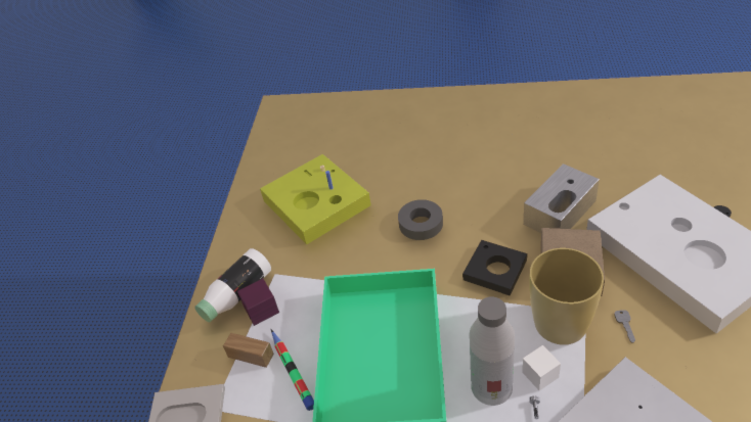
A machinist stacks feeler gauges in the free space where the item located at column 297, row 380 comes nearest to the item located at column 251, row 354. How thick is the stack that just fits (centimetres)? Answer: 0.4
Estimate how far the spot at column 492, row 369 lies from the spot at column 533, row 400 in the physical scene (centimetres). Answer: 8.3
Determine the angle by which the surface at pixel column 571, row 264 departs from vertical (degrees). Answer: 3
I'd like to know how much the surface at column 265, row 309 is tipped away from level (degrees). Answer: 90
